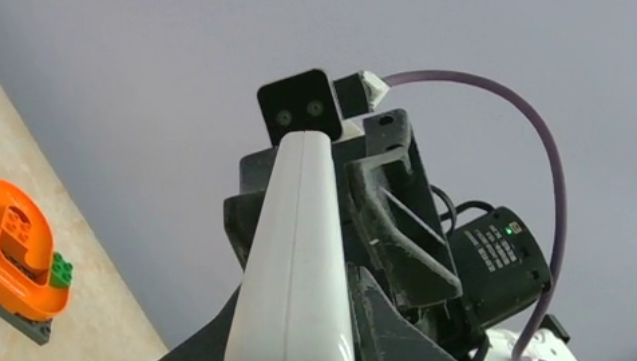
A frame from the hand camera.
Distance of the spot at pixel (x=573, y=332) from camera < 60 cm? No.
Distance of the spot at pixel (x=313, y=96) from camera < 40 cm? Yes.
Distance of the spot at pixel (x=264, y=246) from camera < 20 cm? Yes.
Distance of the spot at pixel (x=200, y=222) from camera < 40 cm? No.
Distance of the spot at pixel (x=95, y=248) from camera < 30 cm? No.
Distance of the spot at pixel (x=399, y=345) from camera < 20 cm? Yes.
